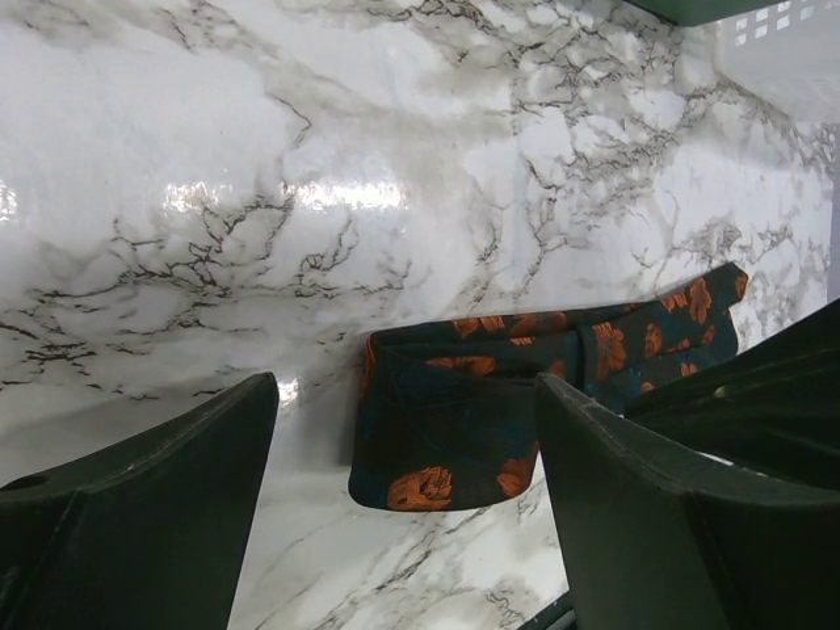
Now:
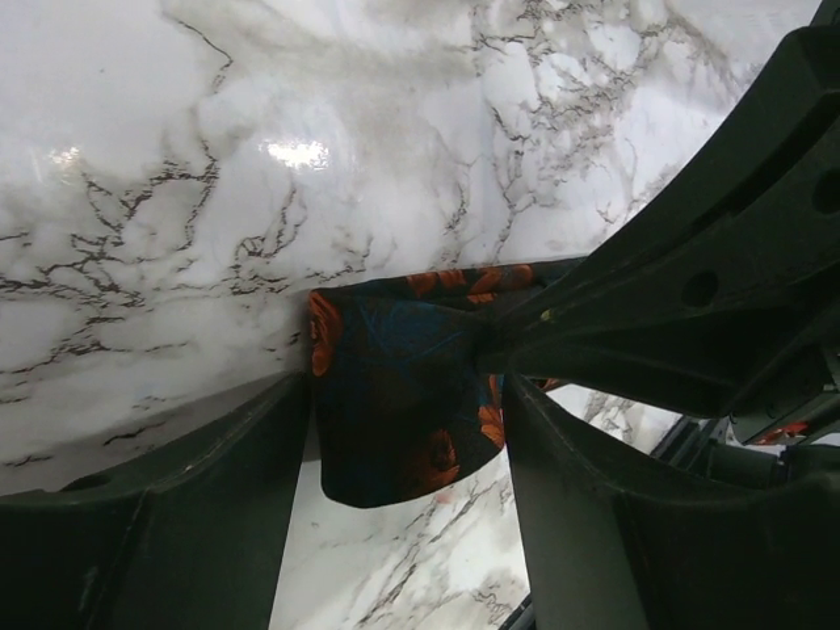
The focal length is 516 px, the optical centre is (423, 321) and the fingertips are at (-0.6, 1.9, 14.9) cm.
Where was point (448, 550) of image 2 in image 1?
[463, 545]
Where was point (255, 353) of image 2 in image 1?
[308, 344]
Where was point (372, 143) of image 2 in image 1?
[416, 187]
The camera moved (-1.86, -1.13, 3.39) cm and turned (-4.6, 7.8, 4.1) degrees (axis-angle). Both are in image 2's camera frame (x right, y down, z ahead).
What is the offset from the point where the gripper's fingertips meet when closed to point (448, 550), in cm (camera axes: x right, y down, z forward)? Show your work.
Same point in image 1: (463, 545)
Lens distortion: small
Without the rotation = (463, 545) rotated by (4.6, -7.8, -4.1) degrees = (406, 496)
Disparity in y = 496 - 550 = -54 px
Pixels from centre = 496 - 321 = 175 px
Depth = (focal length × move down - pixels from centre × move ahead) / disparity = (516 × (-1.13) - 175 × 3.39) / (-54) = (-583.08 - 593.25) / (-54) = -1176.33 / (-54) = 21.8 cm
Right of the camera = (x - centre x) × depth / focal length = (448 - 423) × 21.8 / 516 = 1.1 cm
Down from the camera = (y - centre y) × depth / focal length = (550 - 321) × 21.8 / 516 = 9.7 cm
From the fingertips = (right, down, depth) - fingertips = (1.1, 9.7, 21.8) - (-0.6, 1.9, 14.9) = (1.7, 7.8, 6.9) cm
Between the fingers? no
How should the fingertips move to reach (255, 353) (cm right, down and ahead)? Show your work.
Same point in image 1: (308, 344)
Lens distortion: small
Without the rotation = (308, 344) rotated by (4.6, -7.8, -4.1) degrees = (232, 314)
Disparity in y = 314 - 353 = -39 px
Pixels from centre = 314 - 321 = -7 px
Depth = (focal length × move down - pixels from centre × move ahead) / disparity = (516 × (-1.13) - (-7) × 3.39) / (-39) = (-583.08 - (-23.73)) / (-39) = -559.35 / (-39) = 14.3 cm
Right of the camera = (x - centre x) × depth / focal length = (255 - 423) × 14.3 / 516 = -4.7 cm
Down from the camera = (y - centre y) × depth / focal length = (353 - 321) × 14.3 / 516 = 0.9 cm
From the fingertips = (right, down, depth) - fingertips = (-4.7, 0.9, 14.3) - (-0.6, 1.9, 14.9) = (-4.1, -1.0, -0.6) cm
Between the fingers? maybe
